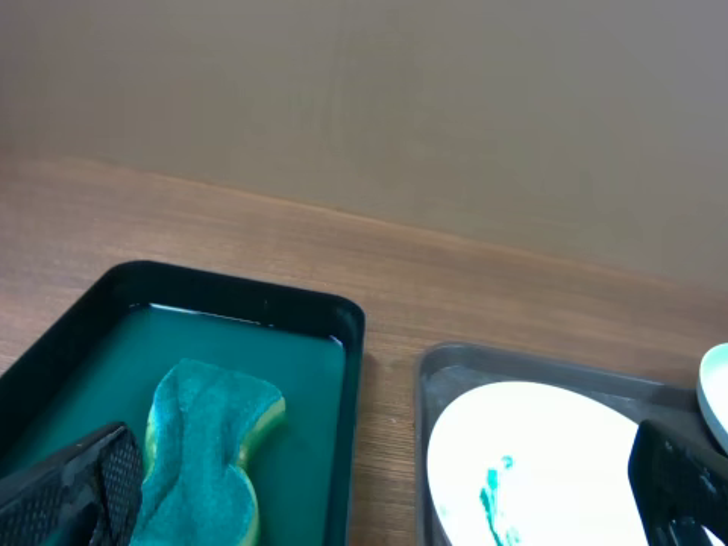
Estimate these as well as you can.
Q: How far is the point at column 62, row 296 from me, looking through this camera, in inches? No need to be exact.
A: roughly 15 in
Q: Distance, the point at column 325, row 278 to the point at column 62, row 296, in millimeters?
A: roughly 214 mm
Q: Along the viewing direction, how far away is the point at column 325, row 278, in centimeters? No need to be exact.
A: roughly 48 cm
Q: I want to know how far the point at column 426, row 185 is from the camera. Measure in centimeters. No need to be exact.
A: roughly 59 cm
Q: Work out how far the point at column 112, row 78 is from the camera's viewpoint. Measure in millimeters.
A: roughly 548 mm
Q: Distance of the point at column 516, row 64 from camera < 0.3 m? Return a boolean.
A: false
